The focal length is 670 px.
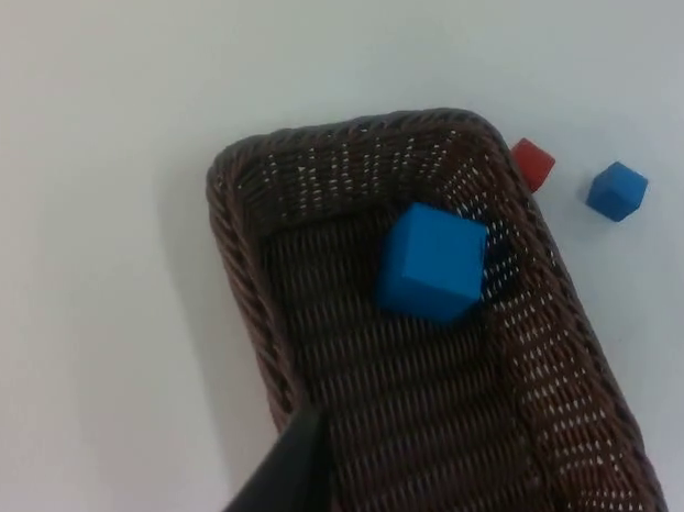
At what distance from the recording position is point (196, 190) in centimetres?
43.6

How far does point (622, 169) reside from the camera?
504mm

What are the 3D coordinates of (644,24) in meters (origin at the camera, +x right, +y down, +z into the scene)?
(0.276, -0.211, 0.621)

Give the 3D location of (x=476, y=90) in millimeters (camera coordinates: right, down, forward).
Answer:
(106, -130, 535)

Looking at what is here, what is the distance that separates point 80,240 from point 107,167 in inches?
2.02

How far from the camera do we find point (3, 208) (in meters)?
0.40

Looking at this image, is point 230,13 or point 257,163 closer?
point 257,163

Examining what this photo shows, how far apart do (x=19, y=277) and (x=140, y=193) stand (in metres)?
0.09

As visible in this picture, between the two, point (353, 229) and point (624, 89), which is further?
point (624, 89)

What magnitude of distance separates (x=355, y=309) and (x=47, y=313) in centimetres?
17.8

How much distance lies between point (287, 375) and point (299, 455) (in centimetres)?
21.6

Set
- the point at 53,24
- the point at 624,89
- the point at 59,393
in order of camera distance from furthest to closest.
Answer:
the point at 624,89 → the point at 53,24 → the point at 59,393

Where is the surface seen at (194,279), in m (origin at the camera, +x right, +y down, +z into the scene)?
(-0.090, 0.014, 0.413)

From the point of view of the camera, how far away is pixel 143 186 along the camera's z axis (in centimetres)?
42.8

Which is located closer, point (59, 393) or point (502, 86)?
point (59, 393)

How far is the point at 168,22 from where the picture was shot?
1.572 feet

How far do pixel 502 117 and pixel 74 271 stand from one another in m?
0.33

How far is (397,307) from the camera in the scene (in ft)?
1.35

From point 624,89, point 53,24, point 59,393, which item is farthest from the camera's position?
point 624,89

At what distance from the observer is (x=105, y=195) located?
41.9cm

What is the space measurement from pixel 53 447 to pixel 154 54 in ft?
0.86

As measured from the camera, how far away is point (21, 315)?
0.38 m

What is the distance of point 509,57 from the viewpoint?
558 millimetres
